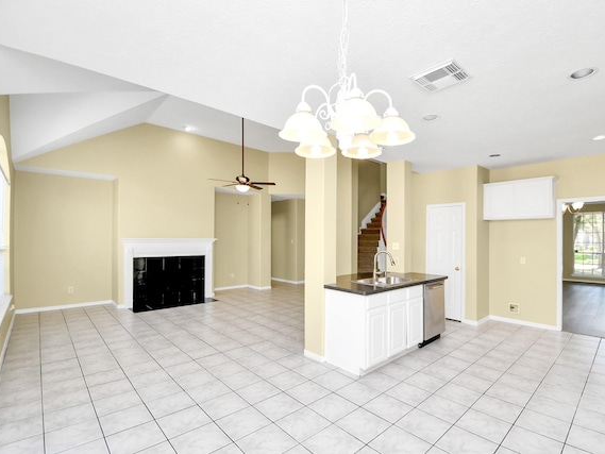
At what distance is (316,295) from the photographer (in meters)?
3.68

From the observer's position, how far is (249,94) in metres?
2.78

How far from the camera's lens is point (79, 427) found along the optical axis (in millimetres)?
2423

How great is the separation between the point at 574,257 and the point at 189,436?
12220 millimetres

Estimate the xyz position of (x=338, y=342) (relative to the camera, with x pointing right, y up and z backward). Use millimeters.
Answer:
(397, -1250, -3383)

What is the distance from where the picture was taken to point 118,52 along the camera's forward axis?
2.19 m

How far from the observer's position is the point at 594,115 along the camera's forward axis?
119 inches

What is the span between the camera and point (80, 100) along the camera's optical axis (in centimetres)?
465

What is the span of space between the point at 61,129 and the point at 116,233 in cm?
224

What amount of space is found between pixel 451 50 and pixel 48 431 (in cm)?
390

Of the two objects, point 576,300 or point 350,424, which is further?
point 576,300

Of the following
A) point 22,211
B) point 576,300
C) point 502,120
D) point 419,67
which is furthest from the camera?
point 576,300

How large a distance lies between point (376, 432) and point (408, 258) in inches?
119

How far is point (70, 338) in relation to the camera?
14.6 ft

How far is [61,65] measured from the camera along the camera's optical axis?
112 inches

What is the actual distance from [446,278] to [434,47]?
10.3 ft

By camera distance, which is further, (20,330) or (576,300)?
(576,300)

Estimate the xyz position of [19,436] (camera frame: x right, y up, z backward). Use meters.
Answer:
(-2.00, -1.49, -2.34)

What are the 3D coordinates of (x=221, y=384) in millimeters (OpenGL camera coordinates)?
(-771, -1517, -3077)

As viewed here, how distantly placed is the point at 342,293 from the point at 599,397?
8.06 feet

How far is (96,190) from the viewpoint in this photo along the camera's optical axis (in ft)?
21.2

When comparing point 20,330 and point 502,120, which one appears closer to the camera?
point 502,120

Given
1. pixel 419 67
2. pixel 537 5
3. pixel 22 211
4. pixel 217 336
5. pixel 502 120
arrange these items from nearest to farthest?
pixel 537 5 < pixel 419 67 < pixel 502 120 < pixel 217 336 < pixel 22 211
